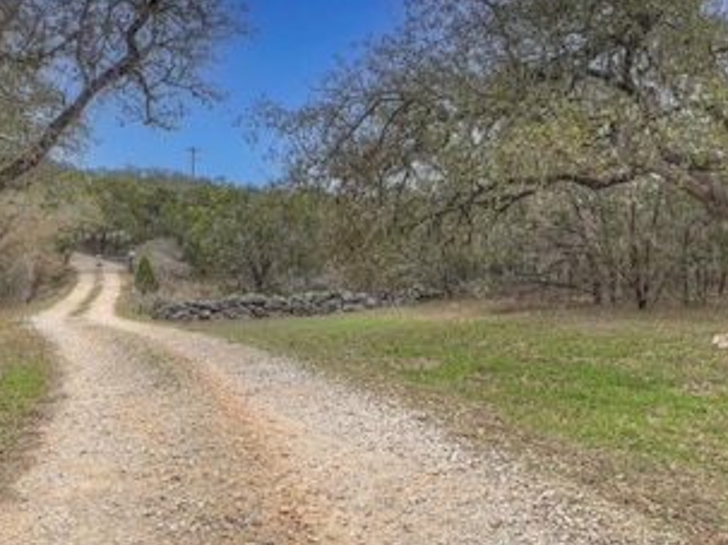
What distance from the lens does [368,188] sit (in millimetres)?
13090

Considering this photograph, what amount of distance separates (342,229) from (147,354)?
4743mm

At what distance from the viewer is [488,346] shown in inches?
544

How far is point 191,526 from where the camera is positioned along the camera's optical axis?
518 cm

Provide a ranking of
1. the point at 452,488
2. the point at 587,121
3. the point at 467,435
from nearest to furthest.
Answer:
1. the point at 452,488
2. the point at 467,435
3. the point at 587,121

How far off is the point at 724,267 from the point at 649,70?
12159mm

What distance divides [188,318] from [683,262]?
56.1 ft

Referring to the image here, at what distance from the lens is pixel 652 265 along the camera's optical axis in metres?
22.8

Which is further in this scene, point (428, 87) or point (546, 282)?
point (546, 282)

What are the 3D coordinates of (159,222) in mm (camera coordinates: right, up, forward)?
(-14677, 3847, 51296)

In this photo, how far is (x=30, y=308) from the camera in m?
31.7

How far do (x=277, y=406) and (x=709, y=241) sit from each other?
17.4m

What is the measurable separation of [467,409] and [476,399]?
55 cm

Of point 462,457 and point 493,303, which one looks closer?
point 462,457

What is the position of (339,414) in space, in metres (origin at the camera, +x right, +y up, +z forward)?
(-0.25, -1.64, 8.39)

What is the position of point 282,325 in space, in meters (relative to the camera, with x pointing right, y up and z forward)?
(-2.52, -1.60, 22.43)

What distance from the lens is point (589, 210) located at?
22.4 metres

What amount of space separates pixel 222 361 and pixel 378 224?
3808 mm

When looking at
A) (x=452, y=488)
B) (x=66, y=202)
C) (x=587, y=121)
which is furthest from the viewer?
(x=66, y=202)

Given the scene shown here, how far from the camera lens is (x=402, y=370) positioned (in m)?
11.3

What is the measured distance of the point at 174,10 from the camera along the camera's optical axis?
37.4ft

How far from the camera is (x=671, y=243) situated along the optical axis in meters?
22.1

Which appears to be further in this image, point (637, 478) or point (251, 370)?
point (251, 370)
